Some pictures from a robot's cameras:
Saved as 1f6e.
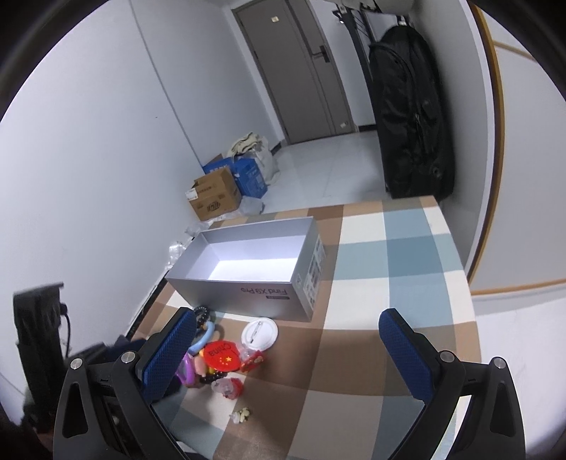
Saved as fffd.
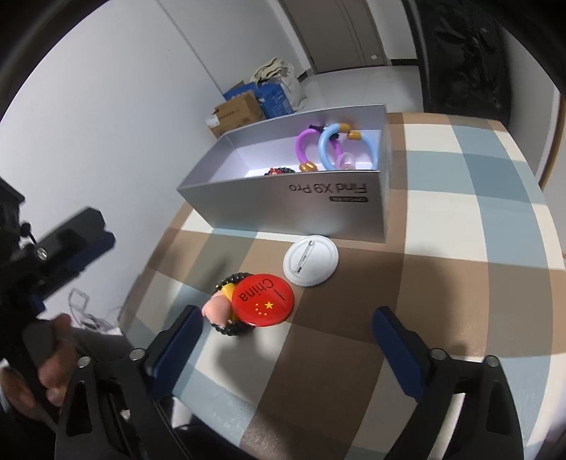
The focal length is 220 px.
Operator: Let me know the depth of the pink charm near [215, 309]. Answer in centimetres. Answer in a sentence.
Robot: Looking through the camera, the pink charm near [215, 309] is about 13.7 centimeters away.
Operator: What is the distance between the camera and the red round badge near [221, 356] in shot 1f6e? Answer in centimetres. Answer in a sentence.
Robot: Measured from the camera, the red round badge near [221, 356] in shot 1f6e is 19.1 centimeters away.
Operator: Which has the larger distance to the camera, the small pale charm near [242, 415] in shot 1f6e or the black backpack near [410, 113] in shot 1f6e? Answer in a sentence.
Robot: Checking the small pale charm near [242, 415] in shot 1f6e against the black backpack near [410, 113] in shot 1f6e, the farther from the camera turns out to be the black backpack.
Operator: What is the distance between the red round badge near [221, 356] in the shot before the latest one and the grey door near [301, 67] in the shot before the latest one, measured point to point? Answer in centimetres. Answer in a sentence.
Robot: The grey door near [301, 67] in the shot before the latest one lies at a distance from the red round badge near [221, 356] in the shot before the latest one of about 260.4 centimeters.
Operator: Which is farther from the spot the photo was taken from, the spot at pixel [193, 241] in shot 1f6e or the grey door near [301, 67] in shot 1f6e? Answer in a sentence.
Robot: Given the spot at pixel [193, 241] in shot 1f6e and the grey door near [301, 67] in shot 1f6e, the farther one from the lens is the grey door near [301, 67] in shot 1f6e.
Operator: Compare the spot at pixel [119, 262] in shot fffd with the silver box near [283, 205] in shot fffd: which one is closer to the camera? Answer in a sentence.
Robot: In the comparison between the spot at pixel [119, 262] in shot fffd and the silver box near [283, 205] in shot fffd, the closer to the camera is the silver box near [283, 205] in shot fffd.
